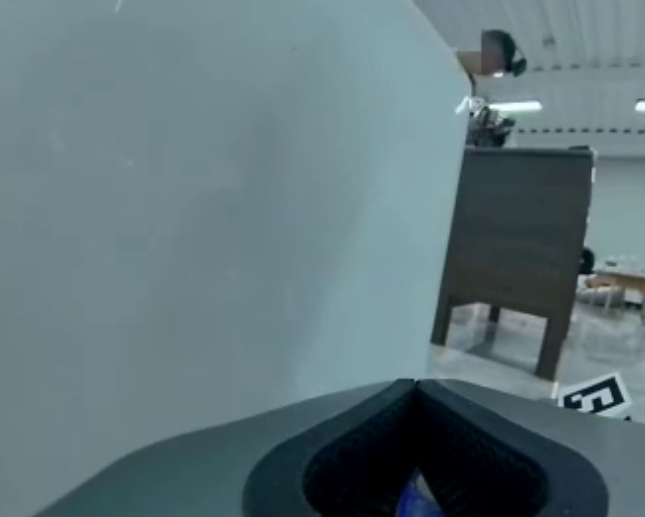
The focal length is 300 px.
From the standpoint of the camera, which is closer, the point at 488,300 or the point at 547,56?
the point at 488,300

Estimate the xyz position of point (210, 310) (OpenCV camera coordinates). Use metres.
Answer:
(-0.068, 0.031, 0.182)

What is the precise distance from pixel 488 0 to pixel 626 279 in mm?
3099

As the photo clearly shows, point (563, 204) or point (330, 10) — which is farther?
point (563, 204)

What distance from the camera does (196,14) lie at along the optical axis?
0.127m

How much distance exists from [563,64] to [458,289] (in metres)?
3.533

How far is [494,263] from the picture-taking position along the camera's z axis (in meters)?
0.879

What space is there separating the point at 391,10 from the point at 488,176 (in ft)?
2.885

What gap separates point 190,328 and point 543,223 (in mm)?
974

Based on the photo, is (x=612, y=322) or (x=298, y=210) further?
(x=612, y=322)

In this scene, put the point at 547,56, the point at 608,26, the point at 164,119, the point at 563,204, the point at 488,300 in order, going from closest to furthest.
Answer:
the point at 164,119
the point at 563,204
the point at 488,300
the point at 608,26
the point at 547,56

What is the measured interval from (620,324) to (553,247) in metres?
2.268

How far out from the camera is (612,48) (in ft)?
5.550

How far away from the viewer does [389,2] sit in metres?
0.198

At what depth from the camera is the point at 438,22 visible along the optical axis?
2522 millimetres

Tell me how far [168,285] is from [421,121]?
258 mm

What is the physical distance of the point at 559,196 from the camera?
2.373 ft

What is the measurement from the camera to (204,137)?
15.3cm

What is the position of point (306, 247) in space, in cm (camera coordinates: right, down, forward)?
(-1.2, -0.8, 21.8)

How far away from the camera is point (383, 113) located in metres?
0.233

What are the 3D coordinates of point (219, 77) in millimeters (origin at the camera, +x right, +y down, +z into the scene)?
(-60, -95, 147)

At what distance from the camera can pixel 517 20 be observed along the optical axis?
202.1 centimetres

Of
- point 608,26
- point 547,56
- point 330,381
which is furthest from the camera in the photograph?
point 547,56
